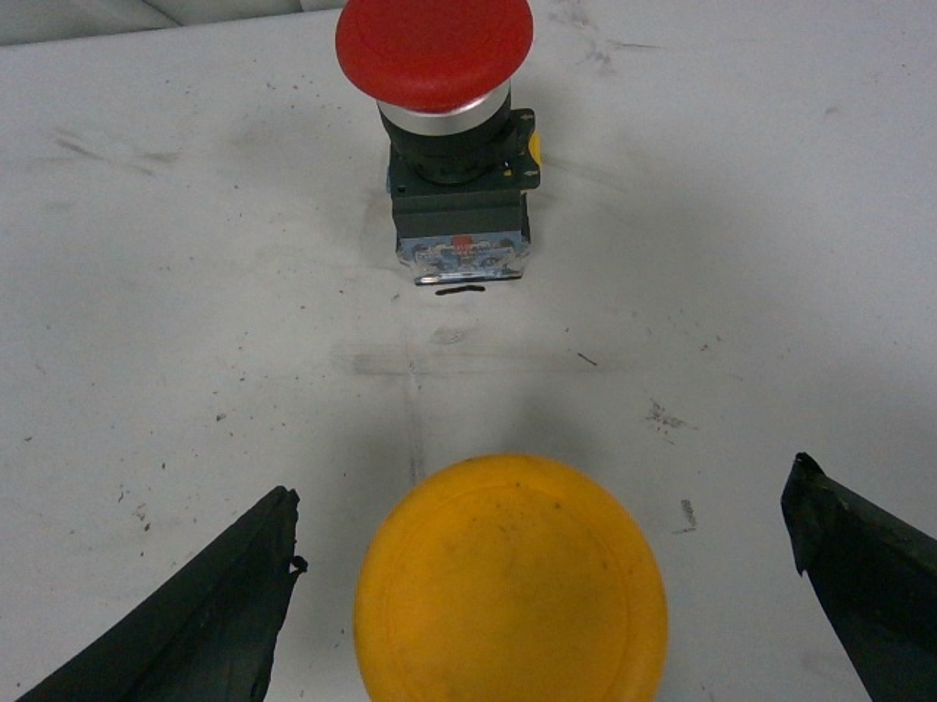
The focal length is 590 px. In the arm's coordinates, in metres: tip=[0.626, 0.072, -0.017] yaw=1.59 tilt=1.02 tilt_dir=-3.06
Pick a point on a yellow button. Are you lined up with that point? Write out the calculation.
Yellow button: pixel (511, 578)
Spot straight below the gripper: (515, 488)
Gap right in the picture ≈ 0.000 m
Gap up in the picture ≈ -0.018 m
Picture right, in the arm's axes = (cos(yaw), sin(yaw)) = (cos(1.59), sin(1.59)) = (-0.019, 1.000)
Picture up, in the arm's axes = (-sin(yaw), cos(yaw)) = (-1.000, -0.019)
Move = gap right × picture right + gap up × picture up = 0.000 × (-0.019, 1.000) + (-0.018) × (-1.000, -0.019) = (0.018, 0.000) m
New position = tip + move = (0.626, 0.072) + (0.018, 0.000) = (0.644, 0.072) m
Distance to move = √(0.018² + 0.000²) = 0.018 m
Lined up (within 0.02 m)? 0.018 < 0.02, so yes
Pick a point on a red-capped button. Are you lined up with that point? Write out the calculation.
Red-capped button: pixel (434, 46)
Spot straight below the gripper: (515, 488)
Gap right in the picture ≈ -0.013 m
Gap up in the picture ≈ 0.075 m
Picture right, in the arm's axes = (cos(yaw), sin(yaw)) = (cos(1.59), sin(1.59)) = (-0.019, 1.000)
Picture up, in the arm's axes = (-sin(yaw), cos(yaw)) = (-1.000, -0.019)
Move = gap right × picture right + gap up × picture up = -0.013 × (-0.019, 1.000) + 0.075 × (-1.000, -0.019) = (-0.075, -0.014) m
New position = tip + move = (0.626, 0.072) + (-0.075, -0.014) = (0.551, 0.058) m
Distance to move = √((-0.075)² + (-0.014)²) = 0.076 m
Lined up (within 0.02 m)? 0.076 ≥ 0.02, so no
